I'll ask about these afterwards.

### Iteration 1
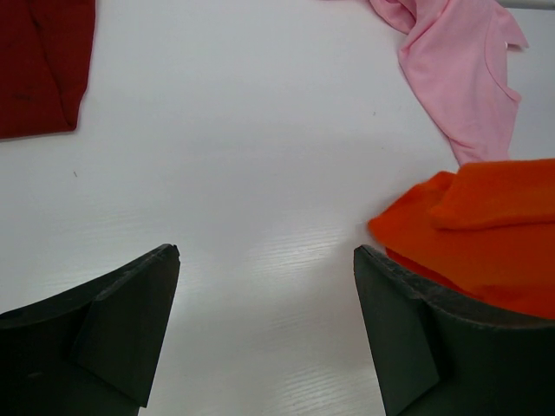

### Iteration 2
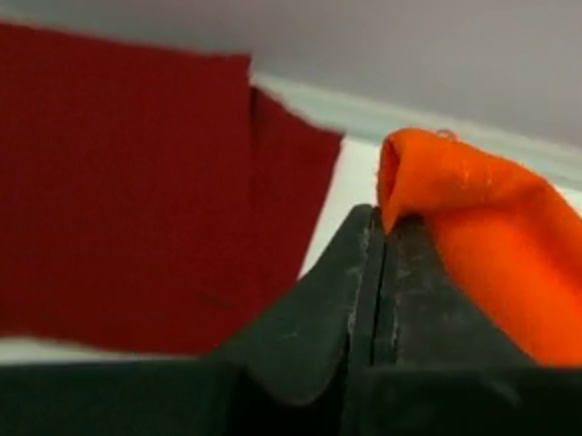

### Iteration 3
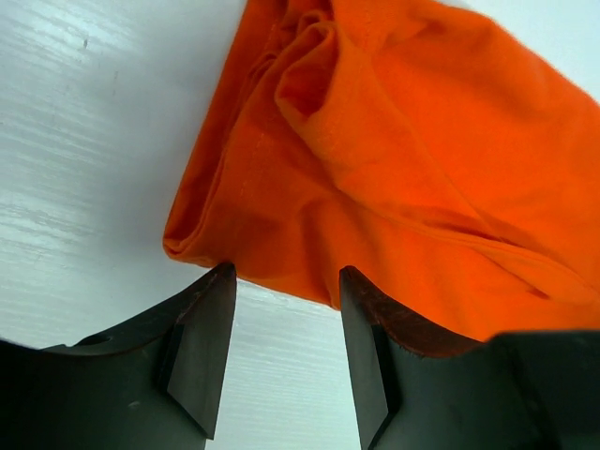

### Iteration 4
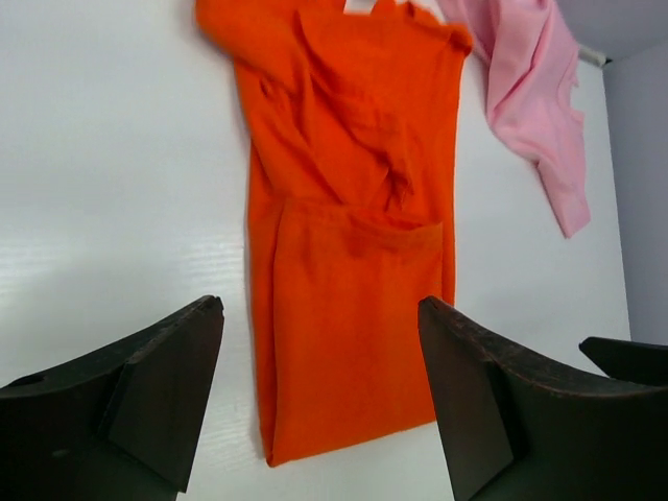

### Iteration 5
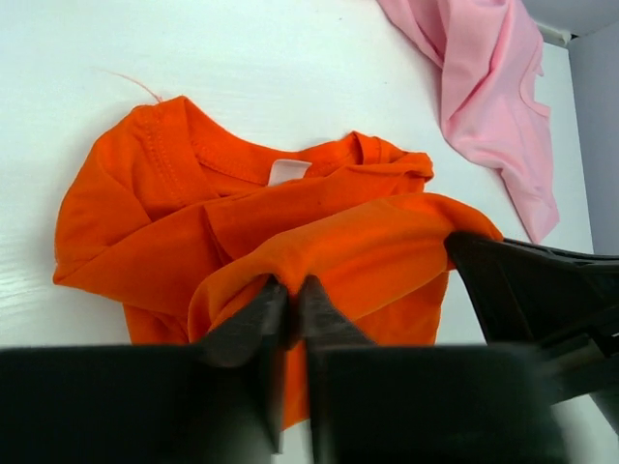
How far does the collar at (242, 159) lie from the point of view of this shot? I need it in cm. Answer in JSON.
{"result_cm": 26}
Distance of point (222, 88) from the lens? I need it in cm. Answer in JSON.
{"result_cm": 26}
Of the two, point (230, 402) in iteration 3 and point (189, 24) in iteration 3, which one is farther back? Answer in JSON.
{"result": "point (230, 402) in iteration 3"}
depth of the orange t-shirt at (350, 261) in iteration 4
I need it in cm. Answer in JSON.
{"result_cm": 34}
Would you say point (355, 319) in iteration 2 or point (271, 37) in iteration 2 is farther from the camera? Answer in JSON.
{"result": "point (271, 37) in iteration 2"}
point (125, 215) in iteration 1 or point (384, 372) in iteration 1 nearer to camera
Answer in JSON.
{"result": "point (384, 372) in iteration 1"}
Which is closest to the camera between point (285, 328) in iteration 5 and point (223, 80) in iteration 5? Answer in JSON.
{"result": "point (285, 328) in iteration 5"}
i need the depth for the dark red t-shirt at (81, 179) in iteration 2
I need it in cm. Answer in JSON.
{"result_cm": 57}
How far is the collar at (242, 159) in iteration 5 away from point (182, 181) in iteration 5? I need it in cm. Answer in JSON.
{"result_cm": 5}
